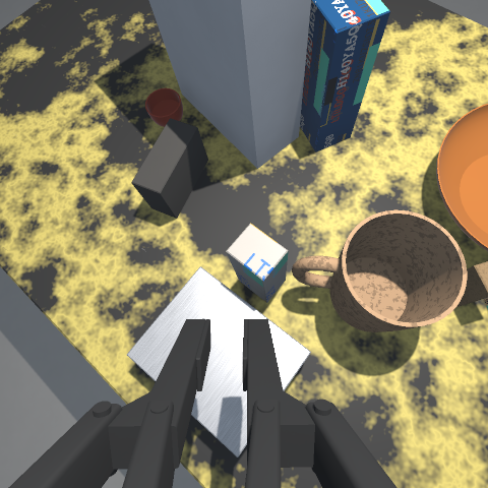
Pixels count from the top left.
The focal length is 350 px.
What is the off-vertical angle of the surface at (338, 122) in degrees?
0 deg
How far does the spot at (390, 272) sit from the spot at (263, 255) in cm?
13 centimeters
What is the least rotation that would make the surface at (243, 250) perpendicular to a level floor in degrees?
90 deg
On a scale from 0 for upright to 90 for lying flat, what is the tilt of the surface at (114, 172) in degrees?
90 deg
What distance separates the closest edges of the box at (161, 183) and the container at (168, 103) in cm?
3 centimeters
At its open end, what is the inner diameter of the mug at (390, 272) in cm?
7 centimeters
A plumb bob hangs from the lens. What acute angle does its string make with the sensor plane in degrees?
70 deg
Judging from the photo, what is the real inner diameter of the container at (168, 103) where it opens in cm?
3 centimeters
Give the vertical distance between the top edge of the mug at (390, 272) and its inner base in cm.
8 centimeters
